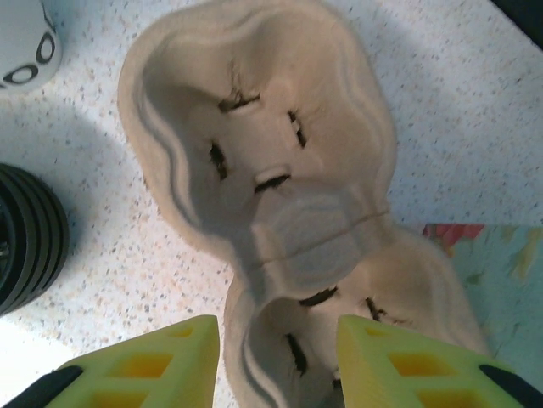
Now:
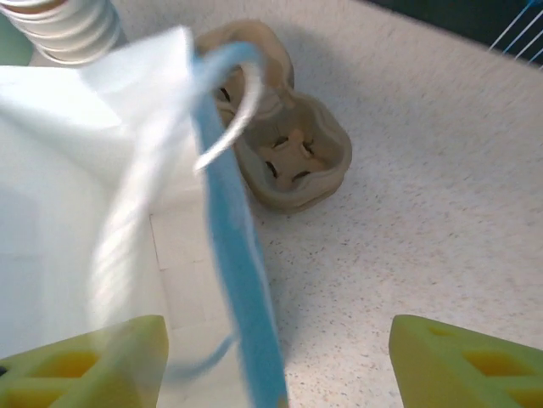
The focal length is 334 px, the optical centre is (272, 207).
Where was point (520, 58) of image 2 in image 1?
out of view
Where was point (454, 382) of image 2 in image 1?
on the gripper
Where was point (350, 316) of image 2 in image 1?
out of view
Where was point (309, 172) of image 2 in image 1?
hidden
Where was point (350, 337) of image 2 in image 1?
out of view
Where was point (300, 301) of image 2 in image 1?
out of view
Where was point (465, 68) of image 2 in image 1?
out of view
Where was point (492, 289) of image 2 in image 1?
out of view
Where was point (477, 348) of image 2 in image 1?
on the gripper
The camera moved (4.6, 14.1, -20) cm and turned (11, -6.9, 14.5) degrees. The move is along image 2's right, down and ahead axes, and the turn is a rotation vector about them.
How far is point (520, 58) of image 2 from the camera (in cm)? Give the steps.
Match in image 1: out of view, so can't triangulate
Depth by eye ≈ 46.1 cm
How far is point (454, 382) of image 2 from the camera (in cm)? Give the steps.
Match in image 1: it moves with the camera, so can't triangulate
Depth by eye ≈ 6.2 cm
